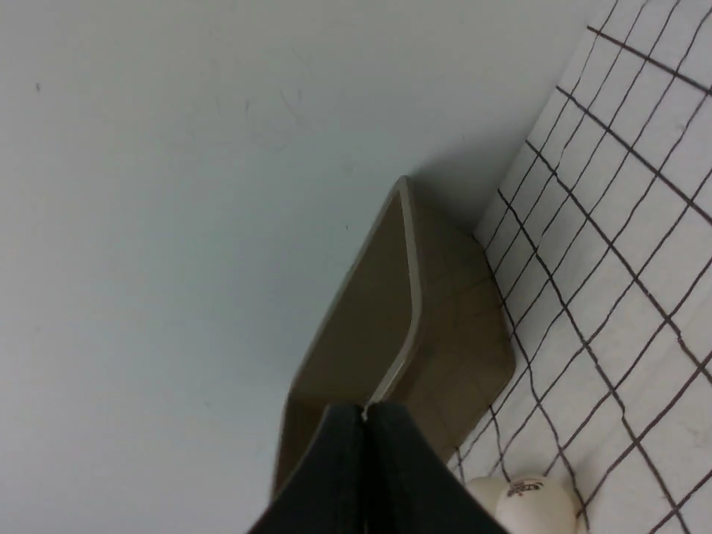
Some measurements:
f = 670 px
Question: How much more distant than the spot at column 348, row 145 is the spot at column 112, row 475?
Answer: 16.3 centimeters.

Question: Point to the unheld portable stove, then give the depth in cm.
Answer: I can't tell, because I don't see any unheld portable stove.

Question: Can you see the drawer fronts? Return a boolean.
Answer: False

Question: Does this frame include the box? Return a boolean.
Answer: True

